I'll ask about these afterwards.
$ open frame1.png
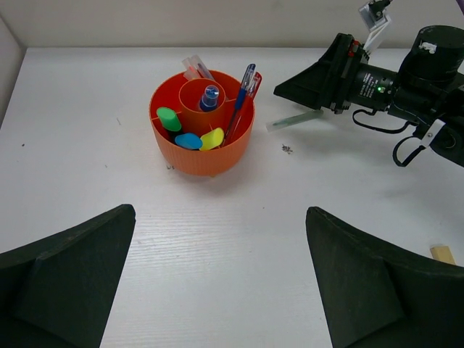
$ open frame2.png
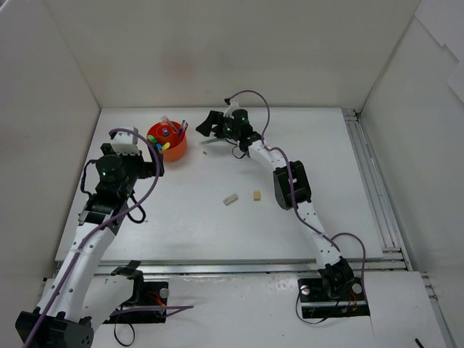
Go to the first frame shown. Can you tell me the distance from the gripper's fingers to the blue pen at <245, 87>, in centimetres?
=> 29 cm
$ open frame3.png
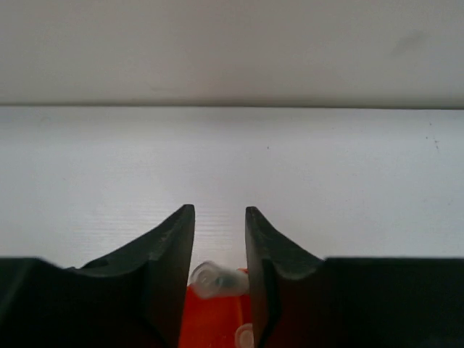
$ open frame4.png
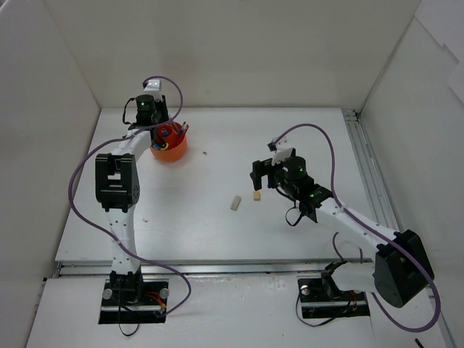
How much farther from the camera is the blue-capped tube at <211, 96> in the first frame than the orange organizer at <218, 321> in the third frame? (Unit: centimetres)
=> 12 cm
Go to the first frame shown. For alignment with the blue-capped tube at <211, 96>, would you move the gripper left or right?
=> Left
